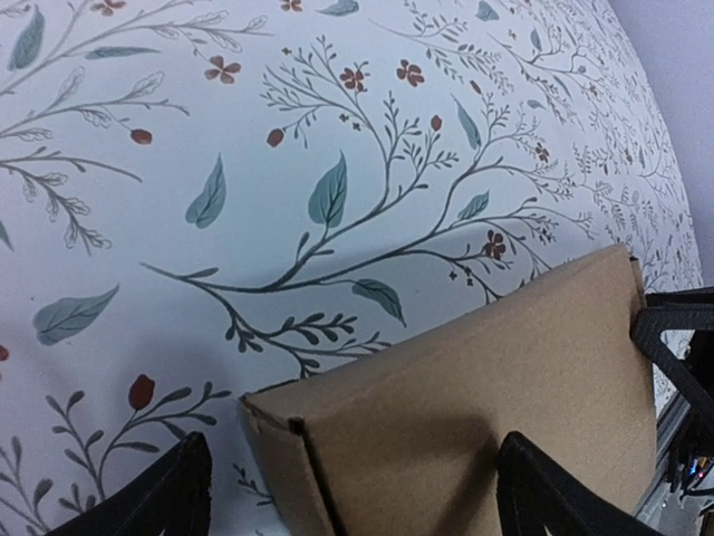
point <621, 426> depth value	13.2 cm.
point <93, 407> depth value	9.3 cm.
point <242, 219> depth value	12.6 cm.
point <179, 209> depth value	11.6 cm.
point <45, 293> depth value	9.1 cm.
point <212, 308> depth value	11.6 cm.
